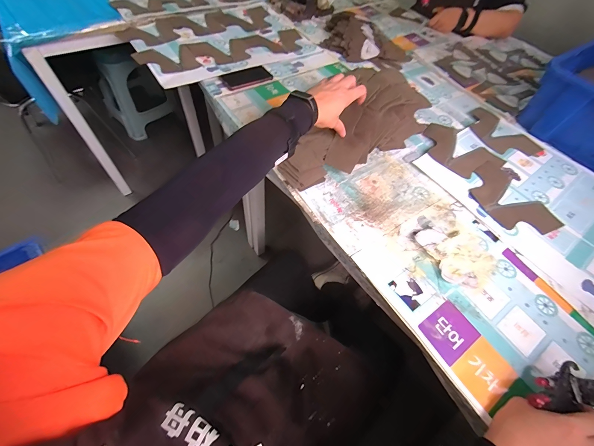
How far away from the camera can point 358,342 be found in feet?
2.34

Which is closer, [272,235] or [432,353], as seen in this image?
[432,353]

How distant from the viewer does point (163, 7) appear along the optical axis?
102.6 cm

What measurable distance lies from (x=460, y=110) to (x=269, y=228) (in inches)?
32.58

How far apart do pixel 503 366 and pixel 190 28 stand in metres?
1.23

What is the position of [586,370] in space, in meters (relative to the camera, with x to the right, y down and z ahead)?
(0.458, 0.233, 0.436)

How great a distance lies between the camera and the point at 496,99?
0.84 meters

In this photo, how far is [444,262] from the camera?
50.7cm

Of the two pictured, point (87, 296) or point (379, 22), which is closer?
point (87, 296)

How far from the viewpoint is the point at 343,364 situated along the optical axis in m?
0.65

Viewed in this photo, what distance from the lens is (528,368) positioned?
42.8cm

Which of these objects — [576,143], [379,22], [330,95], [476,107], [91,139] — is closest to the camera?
[330,95]

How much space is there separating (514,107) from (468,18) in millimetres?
496

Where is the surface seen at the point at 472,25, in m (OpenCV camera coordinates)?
(0.679, -0.765, 1.065)

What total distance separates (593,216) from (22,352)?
0.94 m

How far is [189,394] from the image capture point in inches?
17.87

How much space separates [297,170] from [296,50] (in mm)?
575

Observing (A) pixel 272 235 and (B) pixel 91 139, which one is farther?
(B) pixel 91 139

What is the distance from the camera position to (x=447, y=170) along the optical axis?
25.63 inches

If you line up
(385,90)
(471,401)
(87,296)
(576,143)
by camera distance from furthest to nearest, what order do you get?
(576,143), (385,90), (471,401), (87,296)

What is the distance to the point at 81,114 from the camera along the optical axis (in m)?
1.34

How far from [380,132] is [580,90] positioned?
0.52 metres

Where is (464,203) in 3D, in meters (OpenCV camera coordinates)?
(0.368, -0.044, 0.604)
